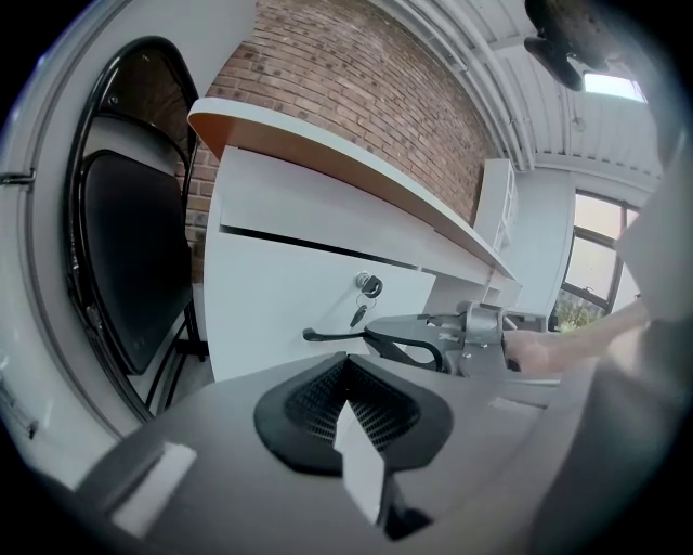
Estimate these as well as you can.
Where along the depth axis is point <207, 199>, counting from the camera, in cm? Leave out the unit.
48.9
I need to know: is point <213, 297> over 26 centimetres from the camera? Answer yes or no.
No.
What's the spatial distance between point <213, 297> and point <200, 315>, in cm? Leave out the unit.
66.5
